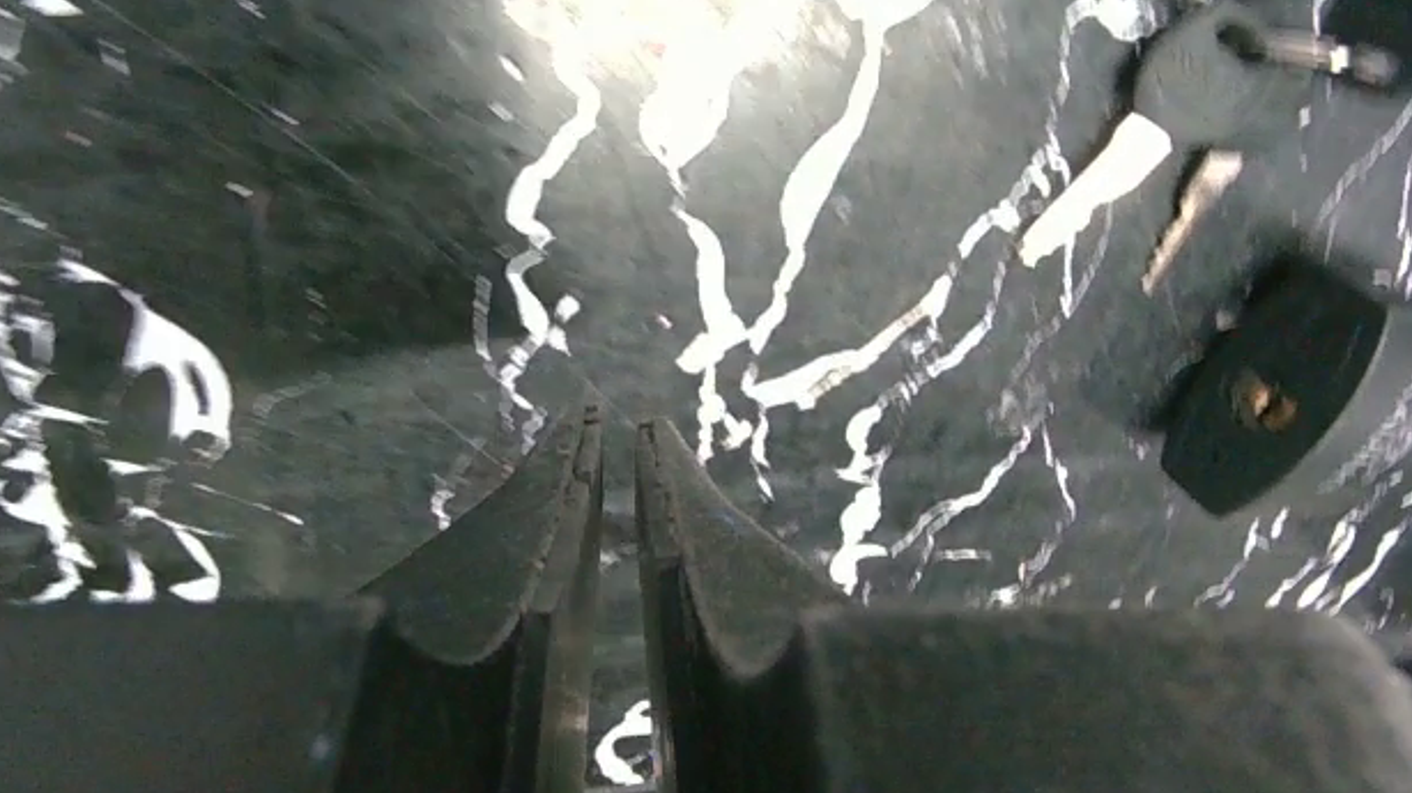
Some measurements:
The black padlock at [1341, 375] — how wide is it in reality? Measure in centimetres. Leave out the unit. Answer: 5.5
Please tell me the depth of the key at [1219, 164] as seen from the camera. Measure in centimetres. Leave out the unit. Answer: 18.6
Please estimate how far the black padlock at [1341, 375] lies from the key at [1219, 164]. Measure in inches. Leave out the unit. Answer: 2.0
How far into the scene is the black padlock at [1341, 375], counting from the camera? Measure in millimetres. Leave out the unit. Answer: 195
